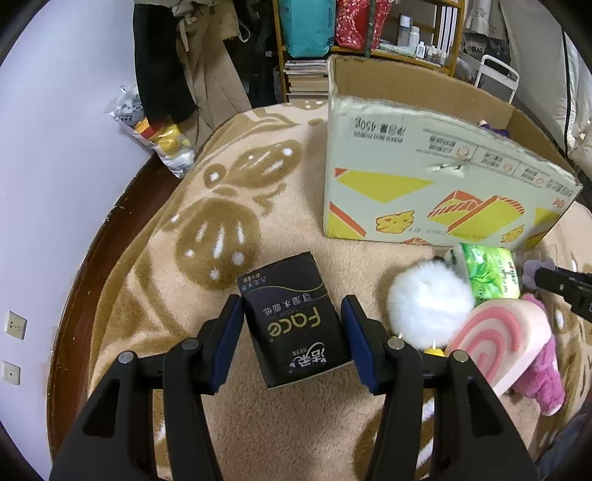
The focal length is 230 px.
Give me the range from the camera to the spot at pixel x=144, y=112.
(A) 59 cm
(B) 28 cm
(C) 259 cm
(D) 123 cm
A
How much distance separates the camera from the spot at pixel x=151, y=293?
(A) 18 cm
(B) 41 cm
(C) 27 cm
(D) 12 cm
A
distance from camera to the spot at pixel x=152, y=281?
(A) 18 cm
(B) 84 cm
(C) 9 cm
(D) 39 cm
A
